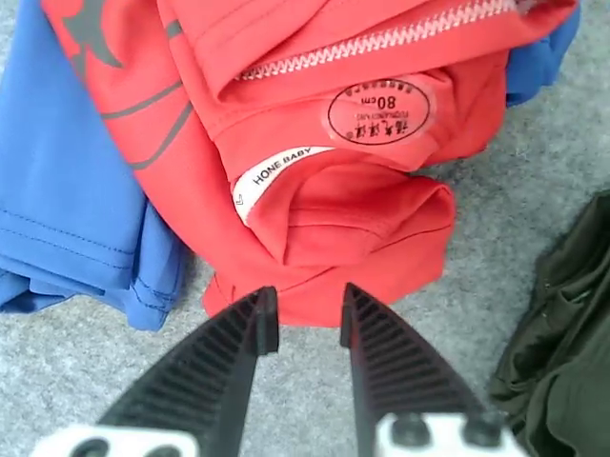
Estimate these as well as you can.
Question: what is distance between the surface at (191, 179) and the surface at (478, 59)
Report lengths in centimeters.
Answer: About 9.9 cm.

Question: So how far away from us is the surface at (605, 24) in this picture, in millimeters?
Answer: About 162 mm.

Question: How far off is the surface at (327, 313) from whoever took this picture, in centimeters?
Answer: About 18.0 cm.

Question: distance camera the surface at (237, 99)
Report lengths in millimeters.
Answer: About 130 mm.

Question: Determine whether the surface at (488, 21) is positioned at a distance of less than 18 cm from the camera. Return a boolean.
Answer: True

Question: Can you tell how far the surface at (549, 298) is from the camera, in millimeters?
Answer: About 198 mm.

